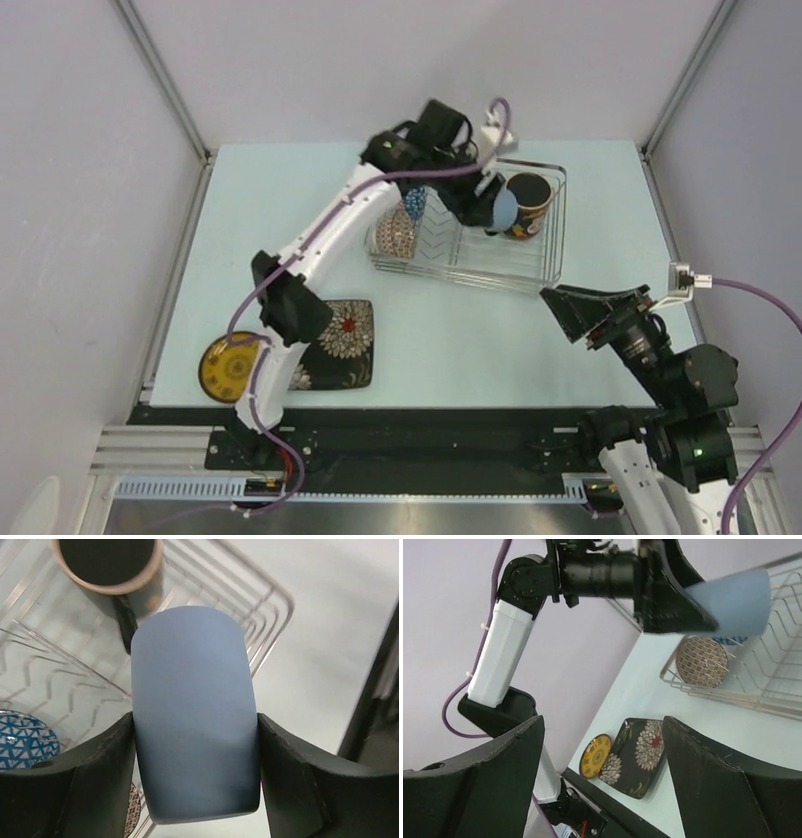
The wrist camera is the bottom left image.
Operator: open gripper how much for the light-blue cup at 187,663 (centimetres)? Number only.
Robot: 6.4
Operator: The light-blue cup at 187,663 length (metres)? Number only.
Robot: 0.109
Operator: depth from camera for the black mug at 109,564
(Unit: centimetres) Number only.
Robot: 23.2
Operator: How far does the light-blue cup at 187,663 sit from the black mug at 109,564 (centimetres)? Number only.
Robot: 17.5
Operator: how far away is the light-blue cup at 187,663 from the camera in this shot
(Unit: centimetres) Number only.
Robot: 12.2
